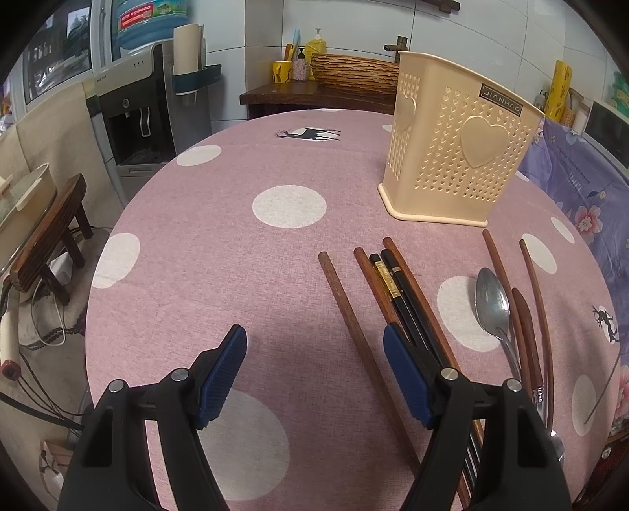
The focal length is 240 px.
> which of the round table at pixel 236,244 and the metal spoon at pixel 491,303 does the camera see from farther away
The round table.
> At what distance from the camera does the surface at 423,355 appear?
~8.1 centimetres.
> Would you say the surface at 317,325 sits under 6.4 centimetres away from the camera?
Nope.
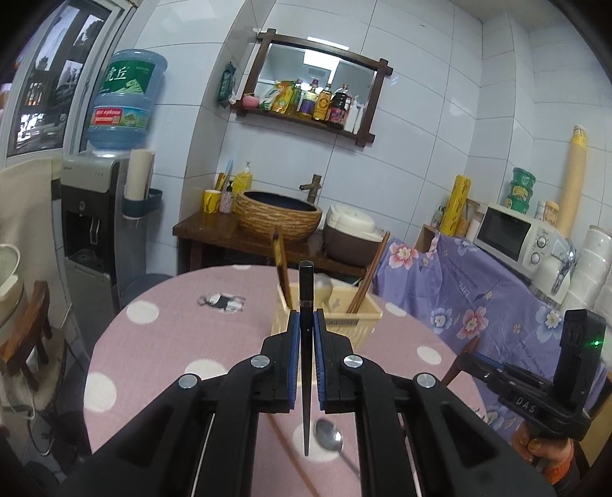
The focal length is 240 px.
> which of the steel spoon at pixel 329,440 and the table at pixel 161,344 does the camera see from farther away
The table.
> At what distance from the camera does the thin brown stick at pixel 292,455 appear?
~21.5 centimetres.
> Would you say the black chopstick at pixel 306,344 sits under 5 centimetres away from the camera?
Nope.
